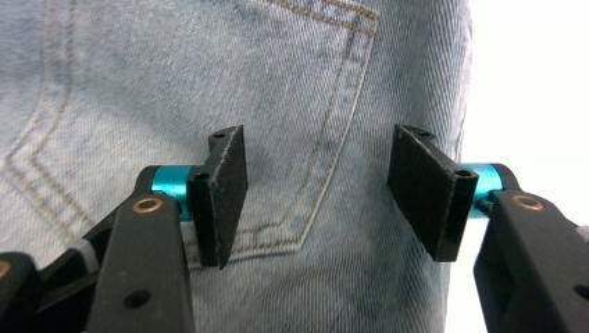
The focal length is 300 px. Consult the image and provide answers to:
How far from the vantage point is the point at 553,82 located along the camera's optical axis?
13.8 centimetres

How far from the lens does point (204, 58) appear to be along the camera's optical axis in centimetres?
13.0

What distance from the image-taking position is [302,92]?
10.8 cm

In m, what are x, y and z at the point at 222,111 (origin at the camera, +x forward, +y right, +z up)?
(0.113, -0.027, 0.020)

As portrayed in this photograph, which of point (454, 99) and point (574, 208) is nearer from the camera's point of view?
point (454, 99)

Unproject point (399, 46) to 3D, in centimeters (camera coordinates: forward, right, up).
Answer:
(10.3, 3.6, 4.1)

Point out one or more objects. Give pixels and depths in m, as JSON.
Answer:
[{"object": "denim shorts", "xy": [278, 83], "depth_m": 0.113}]

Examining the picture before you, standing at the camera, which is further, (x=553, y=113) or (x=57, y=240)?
(x=553, y=113)

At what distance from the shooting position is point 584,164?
123 millimetres

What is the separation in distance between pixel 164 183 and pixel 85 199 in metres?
0.048

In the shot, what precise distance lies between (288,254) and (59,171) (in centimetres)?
9.3

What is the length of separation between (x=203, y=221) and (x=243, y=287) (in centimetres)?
3.1

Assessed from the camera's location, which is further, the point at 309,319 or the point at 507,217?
the point at 309,319

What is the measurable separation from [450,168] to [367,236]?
32 millimetres

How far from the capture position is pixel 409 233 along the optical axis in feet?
0.289

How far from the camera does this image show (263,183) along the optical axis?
0.100 meters

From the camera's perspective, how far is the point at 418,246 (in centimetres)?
8.6

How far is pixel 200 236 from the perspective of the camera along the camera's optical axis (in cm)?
7.5
